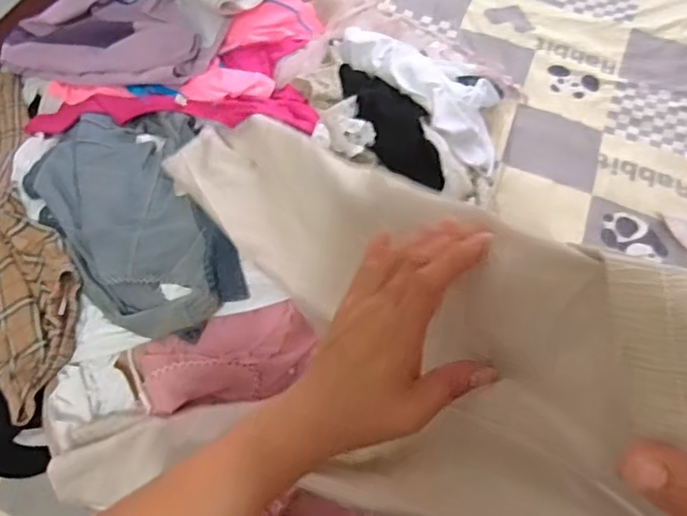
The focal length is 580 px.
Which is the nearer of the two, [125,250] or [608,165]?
[125,250]

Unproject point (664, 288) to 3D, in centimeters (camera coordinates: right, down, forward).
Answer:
(12.2, 1.0, 22.5)

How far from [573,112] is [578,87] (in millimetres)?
77

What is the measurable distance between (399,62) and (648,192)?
1.817 ft

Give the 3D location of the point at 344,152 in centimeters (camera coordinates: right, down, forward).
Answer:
(0.0, -18.9, 99.6)

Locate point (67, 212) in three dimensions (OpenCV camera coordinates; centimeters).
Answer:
(-42.0, -7.2, 86.0)

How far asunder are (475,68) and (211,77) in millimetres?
582

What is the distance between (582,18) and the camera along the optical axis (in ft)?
4.39

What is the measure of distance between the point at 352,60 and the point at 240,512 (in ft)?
3.20

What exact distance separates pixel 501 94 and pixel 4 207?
970 mm

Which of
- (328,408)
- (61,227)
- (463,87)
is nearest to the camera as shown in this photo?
(328,408)

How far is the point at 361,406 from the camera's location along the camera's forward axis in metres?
0.35

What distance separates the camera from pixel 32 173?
913 millimetres

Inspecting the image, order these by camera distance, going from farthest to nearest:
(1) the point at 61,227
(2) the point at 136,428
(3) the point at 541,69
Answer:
1. (3) the point at 541,69
2. (1) the point at 61,227
3. (2) the point at 136,428

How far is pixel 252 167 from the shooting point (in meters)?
0.90

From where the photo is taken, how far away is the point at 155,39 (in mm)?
1049

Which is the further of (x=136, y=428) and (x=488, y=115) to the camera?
(x=488, y=115)

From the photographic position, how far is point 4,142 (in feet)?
3.43

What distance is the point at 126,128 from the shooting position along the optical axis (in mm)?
978

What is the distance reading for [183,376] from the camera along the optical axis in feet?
2.63

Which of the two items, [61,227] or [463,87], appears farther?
[463,87]

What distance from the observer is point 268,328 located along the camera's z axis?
0.85 meters

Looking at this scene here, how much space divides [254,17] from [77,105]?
1.277 ft
